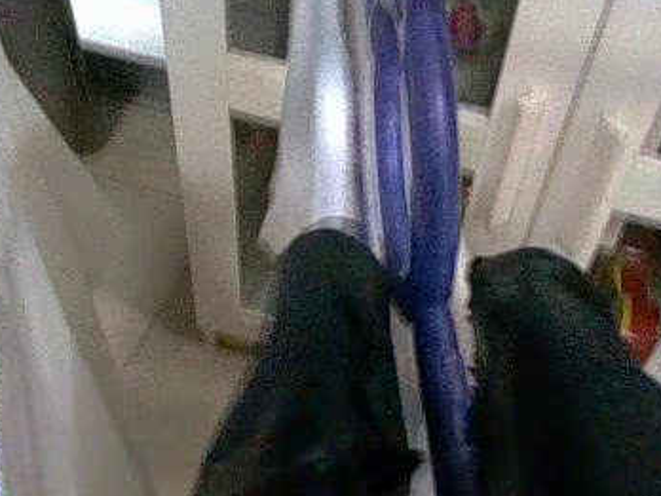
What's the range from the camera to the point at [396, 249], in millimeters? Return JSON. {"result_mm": 97}
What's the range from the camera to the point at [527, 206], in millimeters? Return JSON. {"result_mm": 693}
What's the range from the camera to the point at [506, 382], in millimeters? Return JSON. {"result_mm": 74}
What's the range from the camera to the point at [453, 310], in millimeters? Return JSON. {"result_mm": 93}
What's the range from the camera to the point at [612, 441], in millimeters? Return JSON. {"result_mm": 64}
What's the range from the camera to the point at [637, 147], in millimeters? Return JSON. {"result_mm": 610}
